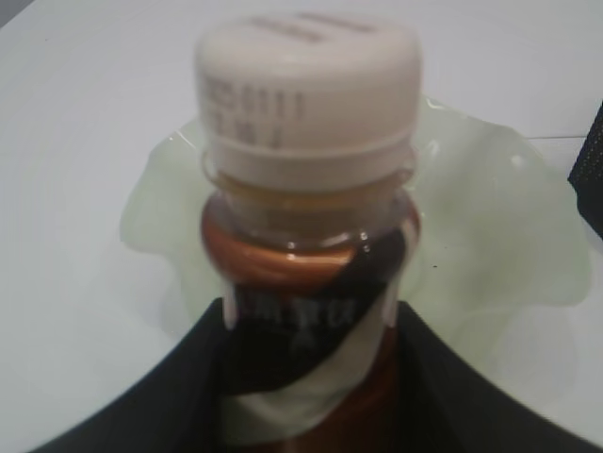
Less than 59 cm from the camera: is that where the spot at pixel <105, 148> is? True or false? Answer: true
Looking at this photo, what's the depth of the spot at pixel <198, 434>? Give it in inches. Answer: 3.0 in
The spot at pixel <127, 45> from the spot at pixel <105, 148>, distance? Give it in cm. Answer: 22.5 cm
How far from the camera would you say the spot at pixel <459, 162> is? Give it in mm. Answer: 281 mm
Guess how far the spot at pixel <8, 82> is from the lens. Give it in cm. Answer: 45.2 cm
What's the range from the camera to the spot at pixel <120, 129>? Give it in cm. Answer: 38.3 cm
